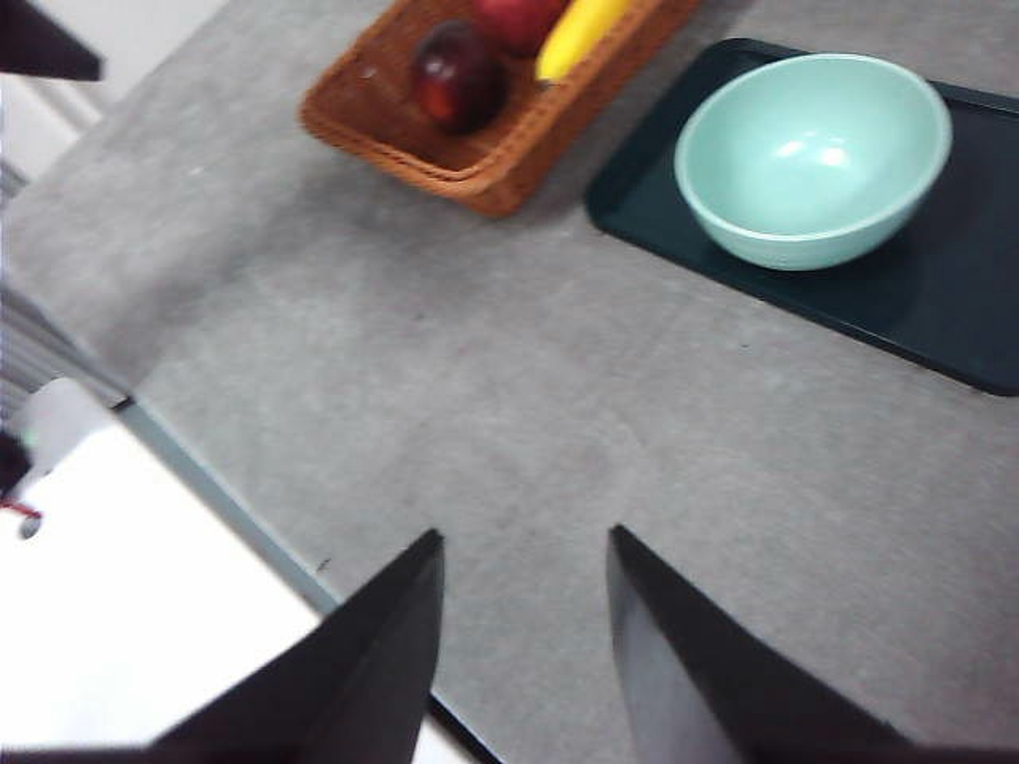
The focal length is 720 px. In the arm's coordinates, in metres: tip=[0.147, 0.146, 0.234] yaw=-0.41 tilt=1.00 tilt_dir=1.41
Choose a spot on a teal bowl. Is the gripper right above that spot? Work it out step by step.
Teal bowl: pixel (812, 155)
Going straight down, the gripper lands at: (712, 726)
Error right in the picture ≈ 0.097 m
Error up in the picture ≈ 0.282 m
Picture right, in the arm's axes = (cos(yaw), sin(yaw)) = (cos(-0.41), sin(-0.41)) = (0.917, -0.399)
Picture up, in the arm's axes = (-sin(yaw), cos(yaw)) = (0.399, 0.917)
Move = error right × picture right + error up × picture up = 0.097 × (0.917, -0.399) + 0.282 × (0.399, 0.917) = (0.201, 0.220) m
Target = tip + move = (0.147, 0.146) + (0.201, 0.220) = (0.348, 0.366) m
Distance to move = √(0.201² + 0.220²) = 0.298 m
Lined up (within 0.02 m)? 0.298 ≥ 0.02, so no
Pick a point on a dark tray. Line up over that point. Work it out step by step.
Dark tray: pixel (932, 298)
Going straight down, the gripper lands at: (712, 726)
Error right in the picture ≈ 0.130 m
Error up in the picture ≈ 0.181 m
Picture right, in the arm's axes = (cos(yaw), sin(yaw)) = (cos(-0.41), sin(-0.41)) = (0.917, -0.399)
Picture up, in the arm's axes = (-sin(yaw), cos(yaw)) = (0.399, 0.917)
Move = error right × picture right + error up × picture up = 0.130 × (0.917, -0.399) + 0.181 × (0.399, 0.917) = (0.191, 0.114) m
Target = tip + move = (0.147, 0.146) + (0.191, 0.114) = (0.338, 0.260) m
Distance to move = √(0.191² + 0.114²) = 0.222 m
Already lined up (within 0.02 m)? 0.222 ≥ 0.02, so no
